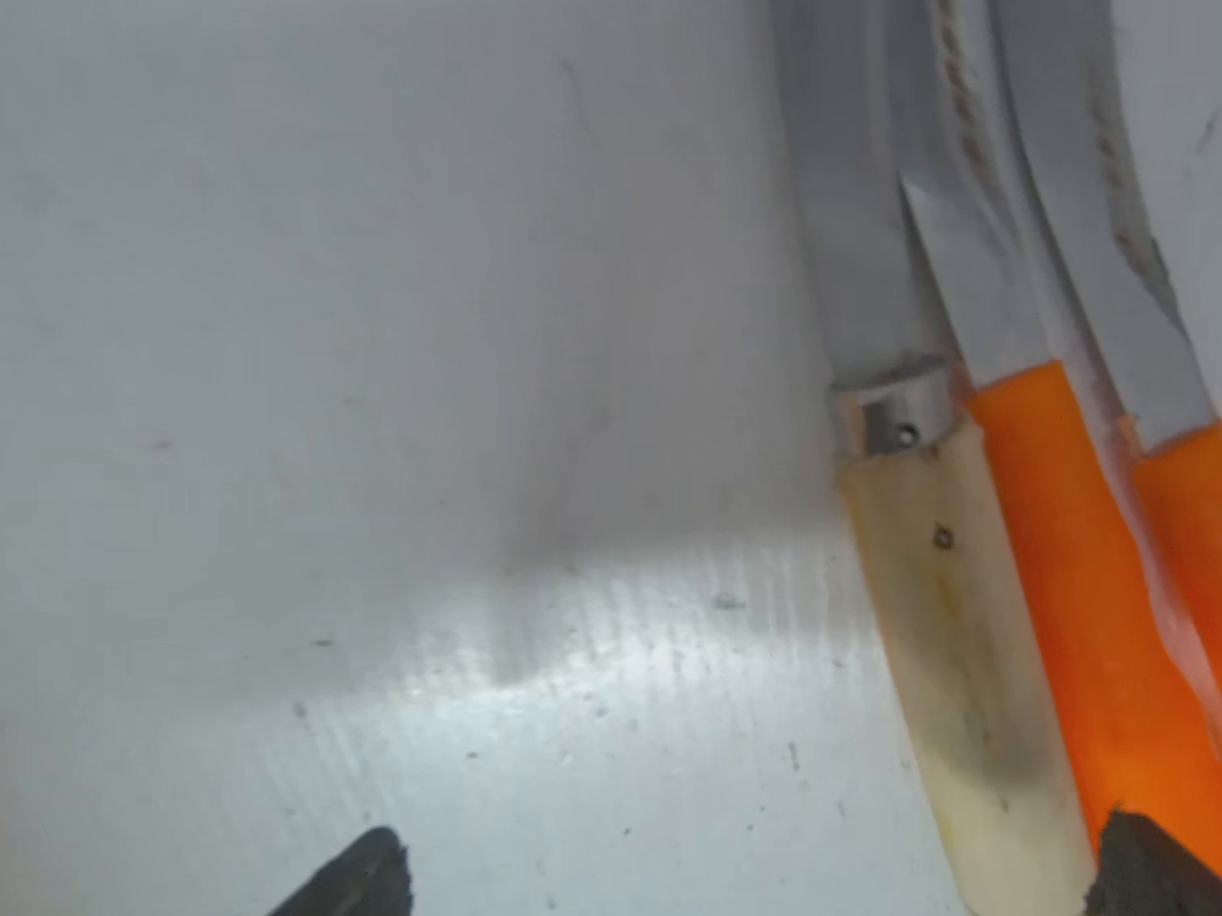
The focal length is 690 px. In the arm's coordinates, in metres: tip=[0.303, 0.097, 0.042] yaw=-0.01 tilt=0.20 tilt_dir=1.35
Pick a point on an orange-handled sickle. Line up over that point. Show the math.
Orange-handled sickle: pixel (1146, 766)
Where the gripper would land: (700, 745)
Error right in the image: about 0.067 m
Error up in the image: about 0.005 m, ignoring height (the point only appears below the landing spot because of the viewpoint)
Image right, in the arm's axes = (cos(yaw), sin(yaw)) = (cos(-0.01), sin(-0.01)) = (1.000, -0.010)
Image up, in the arm's axes = (-sin(yaw), cos(yaw)) = (0.010, 1.000)
Move = error right * image right + error up * image up = 0.067 * (1.000, -0.010) + 0.005 * (0.010, 1.000) = (0.067, 0.004) m
Target = tip + move = (0.303, 0.097) + (0.067, 0.004) = (0.370, 0.101) m
Distance to move = sqrt(0.067^2 + 0.004^2) = 0.067 m
Lined up already (within 0.02 m)? 0.067 >= 0.02, so no
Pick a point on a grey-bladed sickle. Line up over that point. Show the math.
Grey-bladed sickle: pixel (1120, 259)
Where the gripper would land: (700, 745)
Error right in the image: about 0.056 m
Error up in the image: about 0.074 m
Image right, in the arm's axes = (cos(yaw), sin(yaw)) = (cos(-0.01), sin(-0.01)) = (1.000, -0.010)
Image up, in the arm's axes = (-sin(yaw), cos(yaw)) = (0.010, 1.000)
Move = error right * image right + error up * image up = 0.056 * (1.000, -0.010) + 0.074 * (0.010, 1.000) = (0.057, 0.073) m
Target = tip + move = (0.303, 0.097) + (0.057, 0.073) = (0.360, 0.170) m
Distance to move = sqrt(0.057^2 + 0.073^2) = 0.093 m
Lined up already (within 0.02 m)? 0.093 >= 0.02, so no
